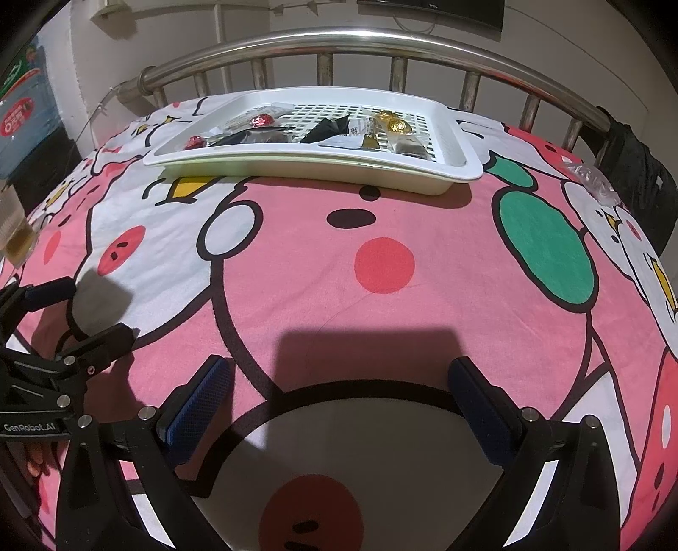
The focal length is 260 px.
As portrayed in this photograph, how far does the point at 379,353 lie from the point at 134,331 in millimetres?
142

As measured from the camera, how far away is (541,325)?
12.3cm

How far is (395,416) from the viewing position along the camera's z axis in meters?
0.101

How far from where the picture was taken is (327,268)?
0.148 m

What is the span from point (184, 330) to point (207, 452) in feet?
0.219

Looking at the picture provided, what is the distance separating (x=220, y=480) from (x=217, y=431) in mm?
24

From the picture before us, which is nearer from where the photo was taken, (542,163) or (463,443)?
(463,443)

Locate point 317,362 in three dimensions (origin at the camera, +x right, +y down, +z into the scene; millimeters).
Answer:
(-9, 36, 116)

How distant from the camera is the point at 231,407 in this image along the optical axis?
0.101 metres

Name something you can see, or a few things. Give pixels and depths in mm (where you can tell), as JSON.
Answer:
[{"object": "black bag", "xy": [636, 178]}, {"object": "crumpled clear wrapper", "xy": [593, 178]}, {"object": "white slotted tray", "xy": [321, 168], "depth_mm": 182}]

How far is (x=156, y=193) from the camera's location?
207mm

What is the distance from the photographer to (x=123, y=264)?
153 mm

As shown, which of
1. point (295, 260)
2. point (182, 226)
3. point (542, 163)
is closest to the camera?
point (295, 260)

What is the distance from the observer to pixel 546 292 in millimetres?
137

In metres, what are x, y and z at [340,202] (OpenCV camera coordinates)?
(0.003, -0.059, 0.185)

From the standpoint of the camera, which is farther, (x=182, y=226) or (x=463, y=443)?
(x=182, y=226)

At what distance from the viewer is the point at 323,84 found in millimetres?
399

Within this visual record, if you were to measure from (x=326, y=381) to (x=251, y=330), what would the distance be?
0.149 ft
